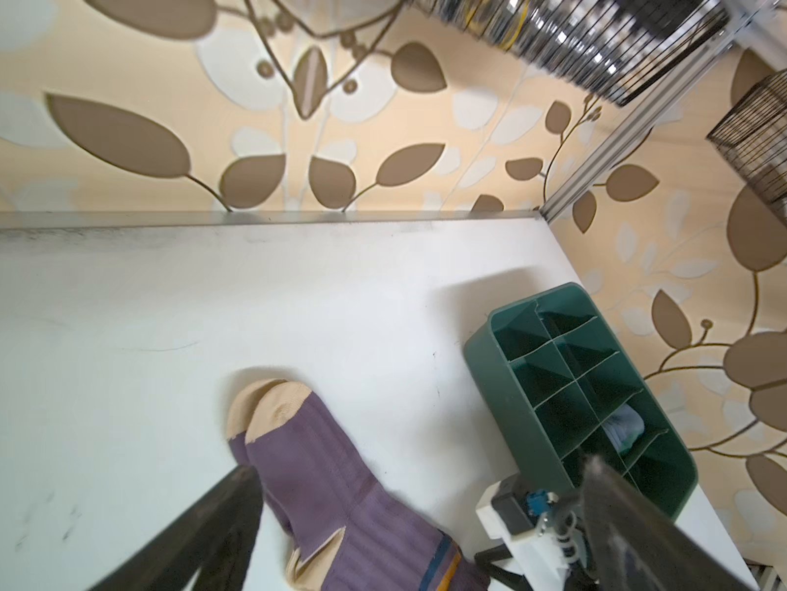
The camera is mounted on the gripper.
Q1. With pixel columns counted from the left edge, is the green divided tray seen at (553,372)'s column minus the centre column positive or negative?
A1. positive

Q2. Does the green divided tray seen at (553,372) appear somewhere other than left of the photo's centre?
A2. yes

